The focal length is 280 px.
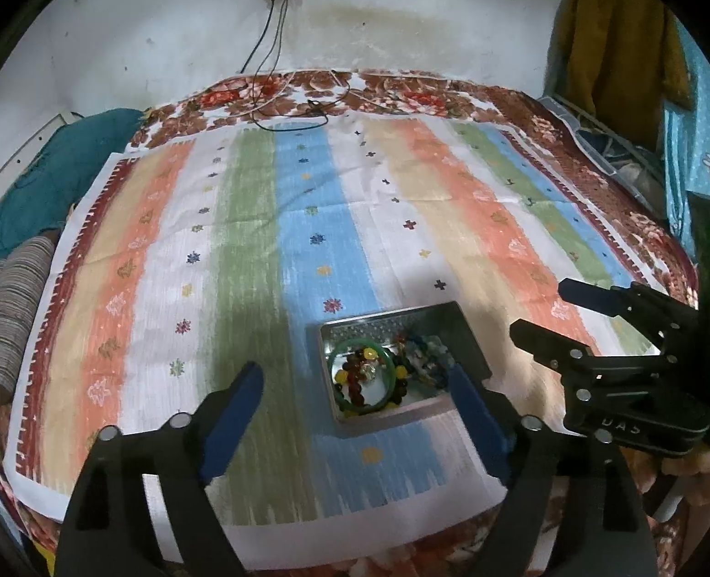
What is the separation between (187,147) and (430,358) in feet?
2.388

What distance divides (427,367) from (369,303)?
4.12 inches

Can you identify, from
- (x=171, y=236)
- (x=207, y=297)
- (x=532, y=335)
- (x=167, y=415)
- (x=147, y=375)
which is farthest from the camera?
(x=171, y=236)

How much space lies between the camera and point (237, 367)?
0.892ft

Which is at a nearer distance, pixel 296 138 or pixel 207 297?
pixel 207 297

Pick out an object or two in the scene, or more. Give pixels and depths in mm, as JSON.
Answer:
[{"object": "metal tin", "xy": [461, 332], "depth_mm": 264}]

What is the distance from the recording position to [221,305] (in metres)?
0.318

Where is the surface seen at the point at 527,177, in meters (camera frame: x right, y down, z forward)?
(0.451, -0.293, 0.596)

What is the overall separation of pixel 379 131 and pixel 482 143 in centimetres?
30.5

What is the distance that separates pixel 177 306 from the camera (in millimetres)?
311

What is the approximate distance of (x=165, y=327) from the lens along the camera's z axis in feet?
0.952

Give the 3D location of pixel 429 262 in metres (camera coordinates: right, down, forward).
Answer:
(0.104, -0.037, 0.383)

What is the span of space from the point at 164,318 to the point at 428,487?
35.4 cm

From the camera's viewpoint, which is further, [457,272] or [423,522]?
[457,272]

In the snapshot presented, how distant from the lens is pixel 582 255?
431 millimetres

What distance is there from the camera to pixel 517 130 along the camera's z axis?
0.798 meters

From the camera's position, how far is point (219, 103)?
2.279ft

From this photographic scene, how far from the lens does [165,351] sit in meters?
0.271
